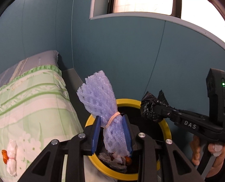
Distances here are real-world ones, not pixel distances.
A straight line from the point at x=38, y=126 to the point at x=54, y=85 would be 259 millimetres long.
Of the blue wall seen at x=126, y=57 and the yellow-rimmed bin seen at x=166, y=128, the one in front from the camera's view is the yellow-rimmed bin.
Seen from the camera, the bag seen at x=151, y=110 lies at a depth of 187 millimetres.
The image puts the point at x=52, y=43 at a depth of 1091 millimetres.
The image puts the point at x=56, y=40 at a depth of 1100 millimetres.
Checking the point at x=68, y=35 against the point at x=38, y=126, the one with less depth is the point at x=38, y=126.
